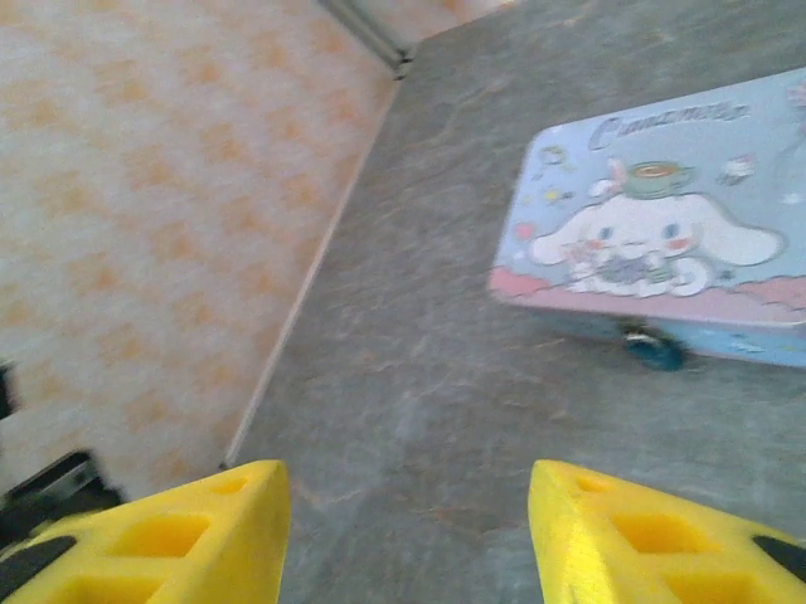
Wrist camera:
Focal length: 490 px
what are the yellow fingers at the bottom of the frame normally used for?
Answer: They're used to grip and pick up objects.
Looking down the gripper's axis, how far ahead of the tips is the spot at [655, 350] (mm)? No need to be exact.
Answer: 168 millimeters.
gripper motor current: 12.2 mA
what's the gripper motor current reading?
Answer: 12.2 mA
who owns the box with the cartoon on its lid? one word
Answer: Unknown
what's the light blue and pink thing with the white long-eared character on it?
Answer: a cartoon tin or box
